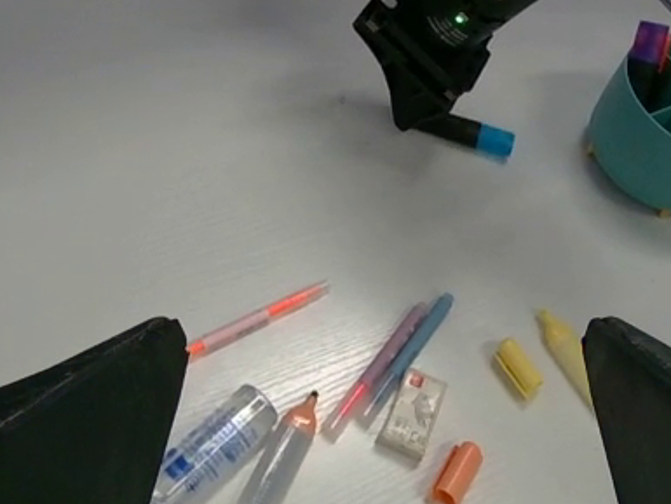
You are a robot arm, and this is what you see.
Prompt: The blue-white pen near 441,306: nearer than 10 inches to the end effector's fingertips?
(1) No (2) Yes
Response: 1

Prompt: Align with the orange stub near 457,476: left or right?
(1) left (2) right
Response: 2

